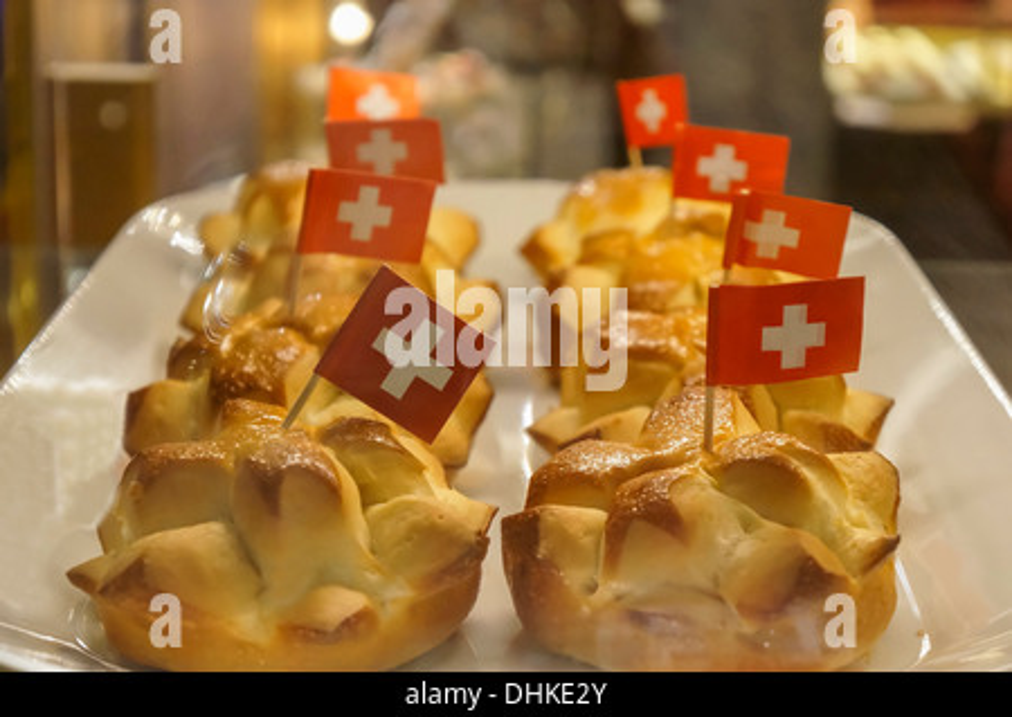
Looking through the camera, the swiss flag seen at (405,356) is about 569 millimeters away.
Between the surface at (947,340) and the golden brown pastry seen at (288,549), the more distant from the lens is the surface at (947,340).
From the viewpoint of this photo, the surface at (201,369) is 657 millimeters away.
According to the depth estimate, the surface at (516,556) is 566 millimeters from the camera.
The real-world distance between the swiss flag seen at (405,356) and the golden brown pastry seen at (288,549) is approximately 55 millimeters.
